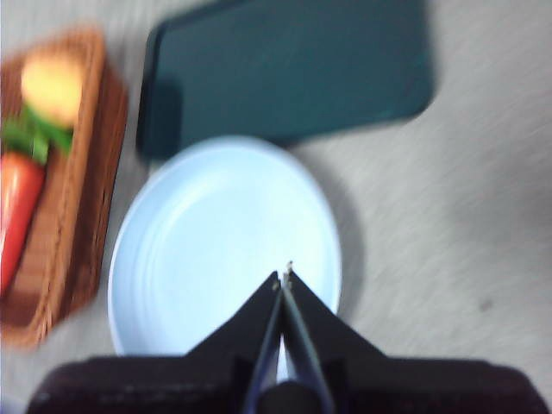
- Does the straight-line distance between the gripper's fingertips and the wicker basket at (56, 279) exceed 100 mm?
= yes
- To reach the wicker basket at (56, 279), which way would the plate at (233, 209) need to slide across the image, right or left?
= left
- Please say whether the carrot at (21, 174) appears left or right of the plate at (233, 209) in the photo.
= left
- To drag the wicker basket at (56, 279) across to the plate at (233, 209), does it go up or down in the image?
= up
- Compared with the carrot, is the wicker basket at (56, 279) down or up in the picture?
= down
